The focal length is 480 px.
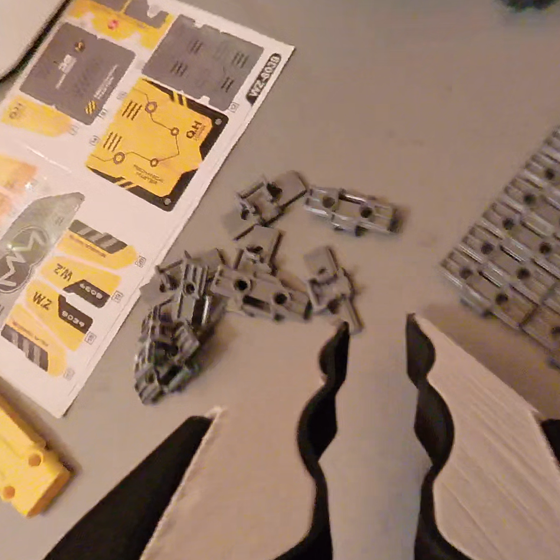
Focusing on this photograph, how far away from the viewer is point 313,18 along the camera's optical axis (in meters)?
0.245

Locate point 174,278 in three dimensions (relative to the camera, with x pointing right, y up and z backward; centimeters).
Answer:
(-4.0, -0.2, -21.7)

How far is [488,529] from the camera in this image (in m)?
0.062

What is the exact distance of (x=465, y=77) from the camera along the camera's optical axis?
0.676 ft

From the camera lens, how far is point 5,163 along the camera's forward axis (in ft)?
0.915

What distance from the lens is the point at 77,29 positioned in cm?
29.4

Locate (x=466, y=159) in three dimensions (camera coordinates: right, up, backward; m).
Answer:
(0.077, 0.047, -0.192)

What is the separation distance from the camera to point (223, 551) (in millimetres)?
66

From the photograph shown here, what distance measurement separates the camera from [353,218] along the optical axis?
192 mm

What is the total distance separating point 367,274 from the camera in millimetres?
190

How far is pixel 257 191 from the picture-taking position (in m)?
0.218
